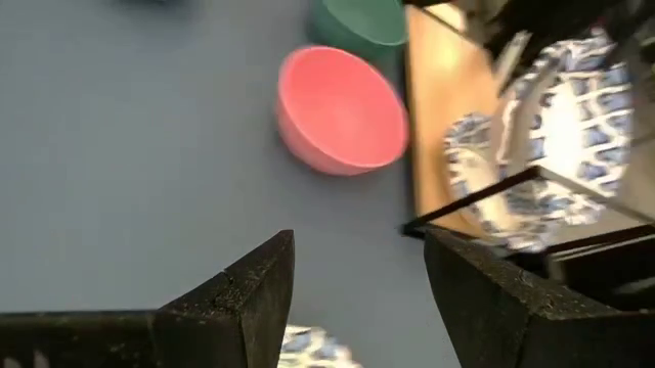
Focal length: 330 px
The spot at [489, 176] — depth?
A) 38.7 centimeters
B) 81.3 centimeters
A) 38.7 centimeters
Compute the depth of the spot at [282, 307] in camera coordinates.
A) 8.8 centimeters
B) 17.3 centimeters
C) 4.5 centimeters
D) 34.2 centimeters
A) 8.8 centimeters
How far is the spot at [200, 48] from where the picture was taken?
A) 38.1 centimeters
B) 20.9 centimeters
A) 38.1 centimeters
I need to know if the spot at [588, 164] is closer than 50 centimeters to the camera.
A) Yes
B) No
A) Yes
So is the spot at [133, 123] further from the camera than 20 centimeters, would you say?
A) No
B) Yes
B) Yes
